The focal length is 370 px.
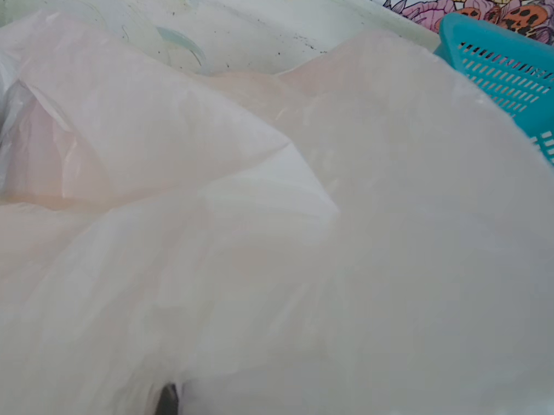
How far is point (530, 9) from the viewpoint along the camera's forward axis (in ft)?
2.031

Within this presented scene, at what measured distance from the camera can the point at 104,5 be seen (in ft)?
1.036

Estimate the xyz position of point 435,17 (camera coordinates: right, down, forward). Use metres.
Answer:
(0.225, -0.267, 0.621)

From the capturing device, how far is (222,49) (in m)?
0.379

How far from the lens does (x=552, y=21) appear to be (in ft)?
2.105

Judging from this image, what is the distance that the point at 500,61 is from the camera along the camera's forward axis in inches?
18.13

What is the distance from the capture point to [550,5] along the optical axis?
61.6 centimetres

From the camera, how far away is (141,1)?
0.341m

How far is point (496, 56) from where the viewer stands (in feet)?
1.486

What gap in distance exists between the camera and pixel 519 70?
1.576 feet
